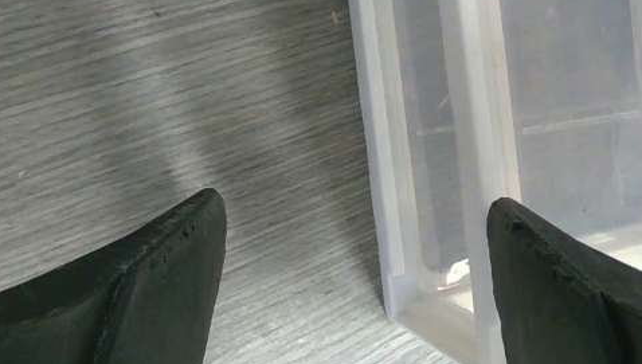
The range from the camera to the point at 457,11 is 5.4 inches.
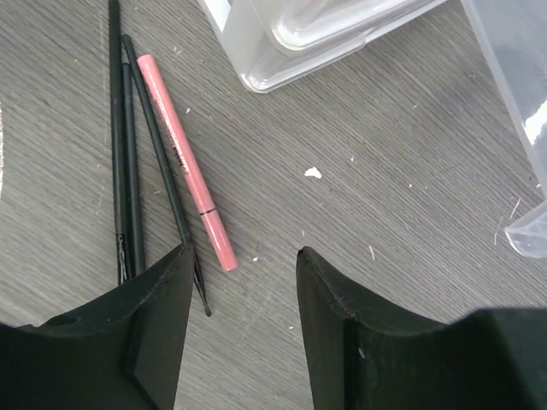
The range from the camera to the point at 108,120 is 7.7 inches.
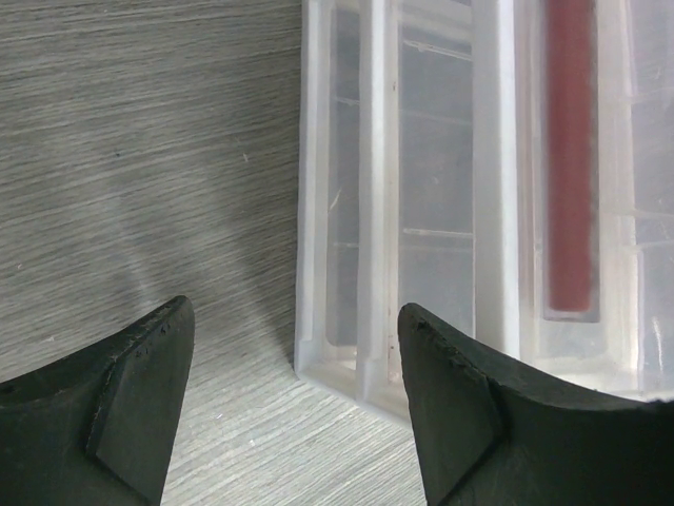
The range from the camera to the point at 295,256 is 9.7 inches.
